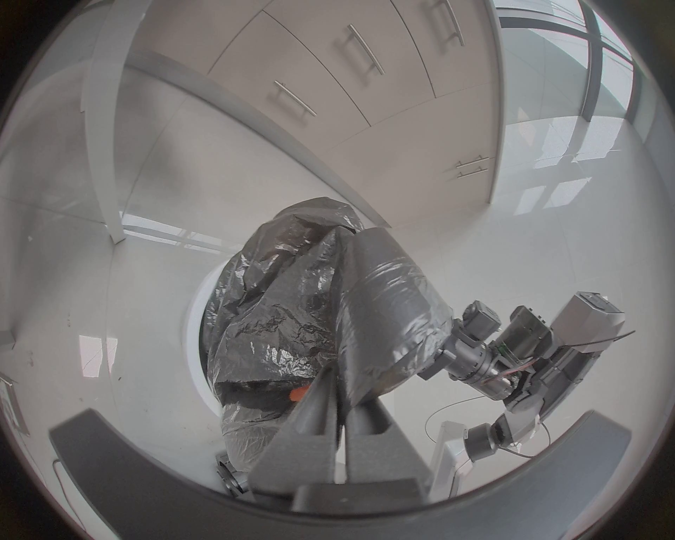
Relative to the camera, the spot at [481, 142] sits at a depth of 48.7 centimetres.
The camera sees the spot at [290, 147] at a depth of 62.9 centimetres.
The distance between the camera and the spot at [427, 167] comes out to 67.2 centimetres.
The camera sees the spot at [488, 156] at a depth of 54.3 centimetres.
The direct distance between the spot at [488, 156] and the spot at [290, 147] works out to 81.9 centimetres.
Looking through the camera, the spot at [360, 181] is about 79.8 centimetres away.
Comparing how far the spot at [195, 133] and the spot at [493, 171] are from the camera, the nearer is the spot at [195, 133].
The estimated distance from the spot at [481, 142] to the spot at [493, 171] is 21.4 centimetres.
